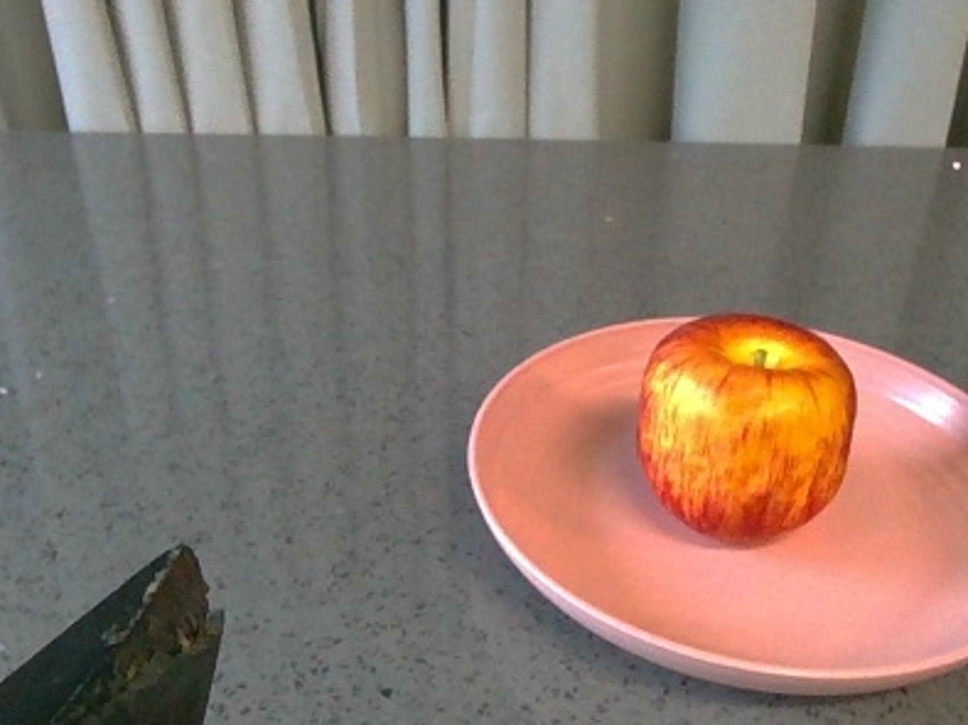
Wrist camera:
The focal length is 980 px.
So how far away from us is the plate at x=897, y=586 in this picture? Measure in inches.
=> 12.3 inches.
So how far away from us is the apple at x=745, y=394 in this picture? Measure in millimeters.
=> 295 millimeters.
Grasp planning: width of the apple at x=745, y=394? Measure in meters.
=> 0.065 meters.
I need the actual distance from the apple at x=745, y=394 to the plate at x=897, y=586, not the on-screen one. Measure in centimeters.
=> 8.4 centimeters.
